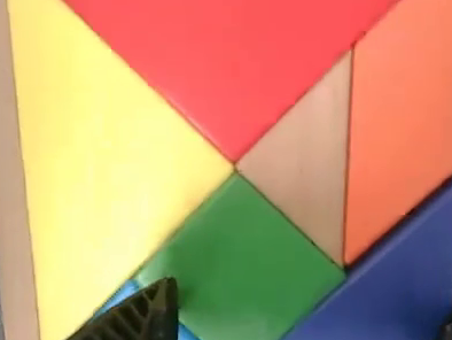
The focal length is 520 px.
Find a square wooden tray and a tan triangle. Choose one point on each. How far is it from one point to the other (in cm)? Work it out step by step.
Square wooden tray: pixel (6, 169), depth ~ 13.7 cm
Tan triangle: pixel (301, 169), depth ~ 12.5 cm
Difference in the image plane ~ 7.5 cm
Depth difference = 13.7 - 12.5 = 1.2 cm
Total distance = sqrt(difference in the image plane**2 + depth difference**2) = sqrt(7.5**2 + 1.2**2) = 7.6 cm
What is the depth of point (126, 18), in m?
0.123
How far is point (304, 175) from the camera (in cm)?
12.6
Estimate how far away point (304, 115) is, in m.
0.122
